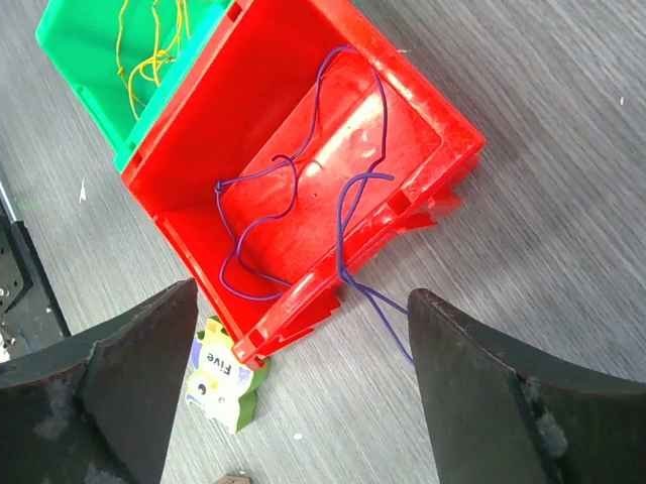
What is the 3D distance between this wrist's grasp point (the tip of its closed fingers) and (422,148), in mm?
119

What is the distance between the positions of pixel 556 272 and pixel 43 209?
1.428 ft

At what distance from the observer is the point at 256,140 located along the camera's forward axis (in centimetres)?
27.0

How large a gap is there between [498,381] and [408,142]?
173mm

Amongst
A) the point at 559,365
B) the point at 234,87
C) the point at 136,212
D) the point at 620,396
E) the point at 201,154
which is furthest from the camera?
the point at 136,212

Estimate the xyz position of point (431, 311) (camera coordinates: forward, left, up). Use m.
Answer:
(0.122, -0.030, -0.019)

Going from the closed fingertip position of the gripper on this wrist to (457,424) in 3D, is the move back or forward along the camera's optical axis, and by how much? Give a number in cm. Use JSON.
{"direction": "back", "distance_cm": 4.9}

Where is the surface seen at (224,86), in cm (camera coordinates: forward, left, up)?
(21.4, 4.9, 7.7)

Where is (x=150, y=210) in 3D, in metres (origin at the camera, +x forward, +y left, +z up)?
(0.257, 0.103, 0.019)

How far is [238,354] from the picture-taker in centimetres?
20.2

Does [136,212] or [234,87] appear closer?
[234,87]

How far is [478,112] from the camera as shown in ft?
0.712

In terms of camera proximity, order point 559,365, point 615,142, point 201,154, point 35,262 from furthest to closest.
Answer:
1. point 35,262
2. point 201,154
3. point 615,142
4. point 559,365

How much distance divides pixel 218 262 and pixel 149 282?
0.361 feet

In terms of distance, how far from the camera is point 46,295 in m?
0.419

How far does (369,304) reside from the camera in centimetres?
25.3

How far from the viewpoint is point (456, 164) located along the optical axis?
15.0 cm

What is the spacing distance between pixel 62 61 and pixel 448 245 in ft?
0.880

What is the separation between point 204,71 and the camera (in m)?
0.199

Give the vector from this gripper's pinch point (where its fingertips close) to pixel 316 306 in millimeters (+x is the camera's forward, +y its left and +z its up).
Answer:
(78, -4, -16)

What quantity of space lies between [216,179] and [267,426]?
0.553ft

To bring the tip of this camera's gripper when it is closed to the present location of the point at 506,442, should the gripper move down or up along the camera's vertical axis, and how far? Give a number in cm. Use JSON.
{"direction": "down", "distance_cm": 1.8}

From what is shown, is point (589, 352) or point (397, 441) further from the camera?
point (397, 441)

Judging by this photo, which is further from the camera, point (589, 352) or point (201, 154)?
point (201, 154)

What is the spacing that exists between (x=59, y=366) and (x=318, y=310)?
0.530 ft

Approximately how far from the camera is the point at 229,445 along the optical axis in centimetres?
31.3

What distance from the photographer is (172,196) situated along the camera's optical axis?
0.259 m
